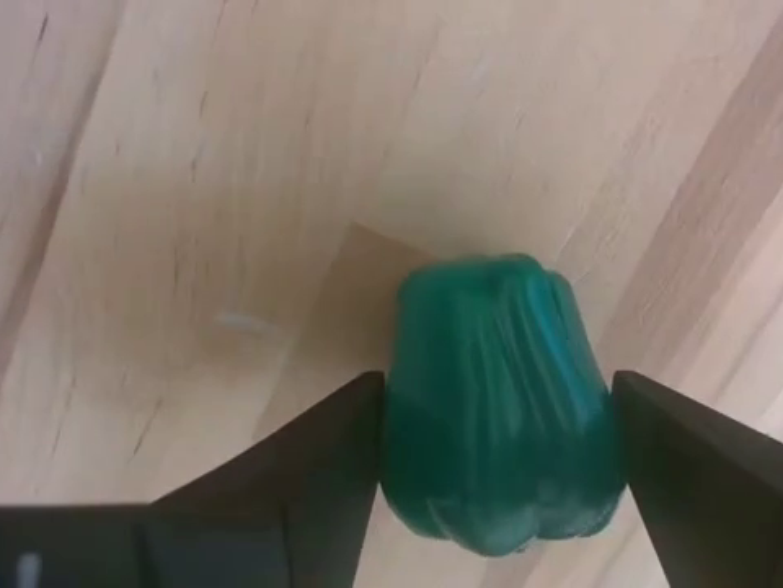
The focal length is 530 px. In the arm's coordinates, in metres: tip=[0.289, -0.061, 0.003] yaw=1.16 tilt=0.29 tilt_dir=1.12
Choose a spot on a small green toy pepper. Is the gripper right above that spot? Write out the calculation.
Small green toy pepper: pixel (504, 414)
Going straight down, the gripper lands at: (507, 385)
Error right in the image ≈ -0.007 m
Error up in the image ≈ 0.007 m, ignoring height (the point only appears below the landing spot because of the viewpoint)
Image right, in the arm's axes = (cos(yaw), sin(yaw)) = (cos(1.16), sin(1.16)) = (0.399, 0.917)
Image up, in the arm's axes = (-sin(yaw), cos(yaw)) = (-0.917, 0.399)
Move = error right × image right + error up × image up = -0.007 × (0.399, 0.917) + 0.007 × (-0.917, 0.399) = (-0.009, -0.004) m
Target = tip + move = (0.289, -0.061) + (-0.009, -0.004) = (0.280, -0.065) m
Distance to move = √((-0.009)² + (-0.004)²) = 0.010 m
Lined up (within 0.02 m)? 0.010 < 0.02, so yes
